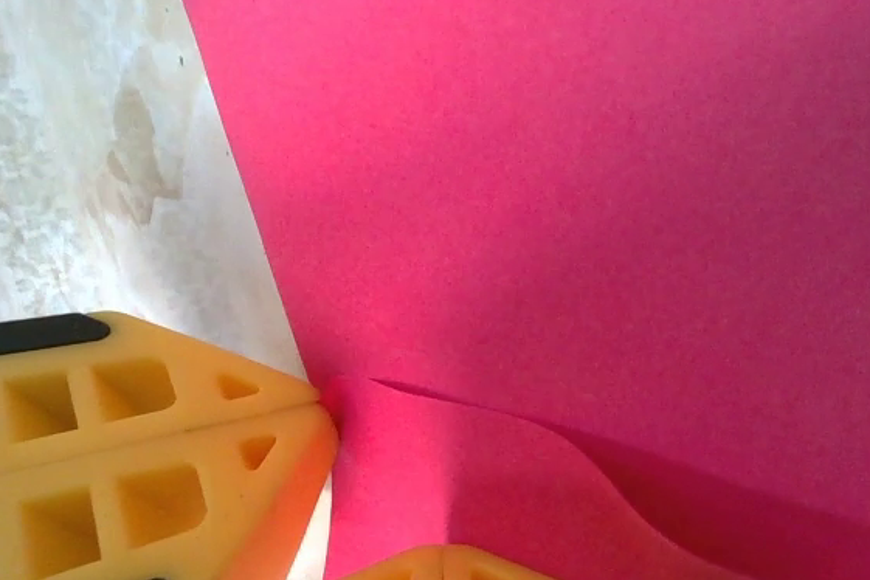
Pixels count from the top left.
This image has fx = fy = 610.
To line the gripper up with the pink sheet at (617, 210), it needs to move 1.5 cm right.
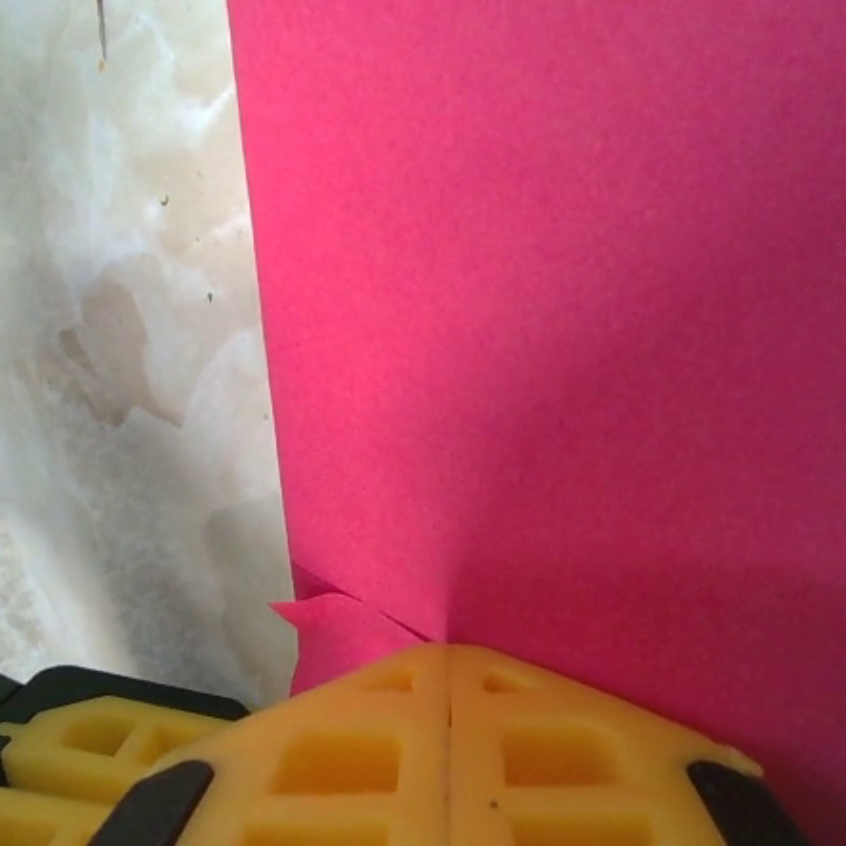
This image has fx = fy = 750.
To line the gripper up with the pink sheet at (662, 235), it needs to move 1.5 cm right.
